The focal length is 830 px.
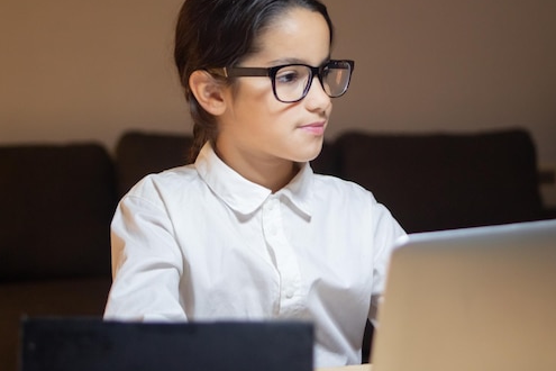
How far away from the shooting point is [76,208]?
104 inches

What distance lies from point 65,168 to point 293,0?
5.54ft

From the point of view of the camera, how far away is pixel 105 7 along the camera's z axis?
2.92 meters

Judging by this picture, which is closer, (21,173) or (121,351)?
(121,351)

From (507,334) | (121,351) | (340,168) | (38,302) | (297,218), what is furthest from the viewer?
(340,168)

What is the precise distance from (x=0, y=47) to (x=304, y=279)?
80.3 inches

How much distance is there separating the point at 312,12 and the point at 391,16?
2010 millimetres

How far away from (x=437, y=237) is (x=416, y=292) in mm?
52

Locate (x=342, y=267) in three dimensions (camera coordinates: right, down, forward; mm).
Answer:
(95, 120, 1237)

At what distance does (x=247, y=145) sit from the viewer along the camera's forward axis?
1212 mm

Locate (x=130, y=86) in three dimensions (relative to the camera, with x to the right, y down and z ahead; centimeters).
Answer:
(-53, -36, 298)

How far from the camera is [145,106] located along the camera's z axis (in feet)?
9.84

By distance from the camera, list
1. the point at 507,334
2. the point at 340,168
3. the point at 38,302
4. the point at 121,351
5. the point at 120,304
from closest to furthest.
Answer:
the point at 121,351, the point at 507,334, the point at 120,304, the point at 38,302, the point at 340,168

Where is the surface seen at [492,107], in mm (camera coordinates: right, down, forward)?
(838, -305, 3252)

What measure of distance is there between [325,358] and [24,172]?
5.53 feet

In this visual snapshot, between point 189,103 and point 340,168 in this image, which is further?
point 340,168

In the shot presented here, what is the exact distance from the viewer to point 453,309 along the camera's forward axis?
76 centimetres

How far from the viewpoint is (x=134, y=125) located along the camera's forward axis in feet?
9.87

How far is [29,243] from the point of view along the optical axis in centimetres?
259

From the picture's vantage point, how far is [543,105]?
3.30 meters

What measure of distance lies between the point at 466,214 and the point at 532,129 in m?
0.74

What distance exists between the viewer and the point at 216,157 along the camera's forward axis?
1252 millimetres

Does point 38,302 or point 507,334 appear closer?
point 507,334
